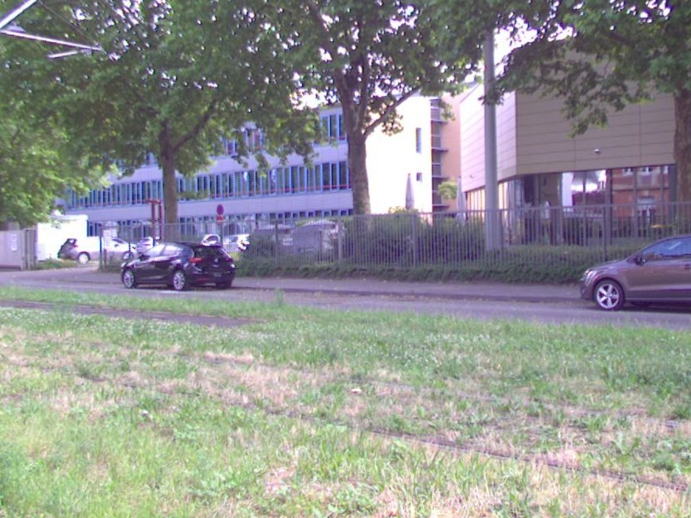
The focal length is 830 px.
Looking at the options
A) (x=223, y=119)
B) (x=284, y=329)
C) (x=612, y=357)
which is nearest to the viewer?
(x=612, y=357)

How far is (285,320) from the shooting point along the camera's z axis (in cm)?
1422

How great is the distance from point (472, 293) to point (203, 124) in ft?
59.3

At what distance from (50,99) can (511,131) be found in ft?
64.3

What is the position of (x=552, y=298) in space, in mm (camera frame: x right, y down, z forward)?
(4690, 858, 18480)

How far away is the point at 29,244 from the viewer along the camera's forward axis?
41.5 m

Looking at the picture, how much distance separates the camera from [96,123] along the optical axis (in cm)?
3475

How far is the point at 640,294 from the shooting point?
1490 centimetres

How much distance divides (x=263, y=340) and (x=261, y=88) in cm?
1932

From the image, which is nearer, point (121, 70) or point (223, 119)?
point (121, 70)

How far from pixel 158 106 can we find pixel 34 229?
21.8 metres

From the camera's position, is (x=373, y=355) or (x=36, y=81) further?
(x=36, y=81)

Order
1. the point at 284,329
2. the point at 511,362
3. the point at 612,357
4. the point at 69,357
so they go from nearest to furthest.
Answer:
the point at 511,362
the point at 612,357
the point at 69,357
the point at 284,329

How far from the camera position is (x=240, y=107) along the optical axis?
34.7 meters

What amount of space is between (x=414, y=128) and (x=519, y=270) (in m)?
38.7

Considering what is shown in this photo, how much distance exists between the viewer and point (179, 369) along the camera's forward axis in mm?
9236

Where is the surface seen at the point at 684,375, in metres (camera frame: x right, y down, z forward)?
(2.95, 0.99, 7.06)

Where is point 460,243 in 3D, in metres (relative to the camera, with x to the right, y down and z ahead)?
(3.37, -0.44, 23.90)

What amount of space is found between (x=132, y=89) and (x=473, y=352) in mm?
25310

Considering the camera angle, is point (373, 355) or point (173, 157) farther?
point (173, 157)

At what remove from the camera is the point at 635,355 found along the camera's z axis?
8966 millimetres

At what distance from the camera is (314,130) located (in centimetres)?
3097

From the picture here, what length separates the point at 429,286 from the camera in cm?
2338
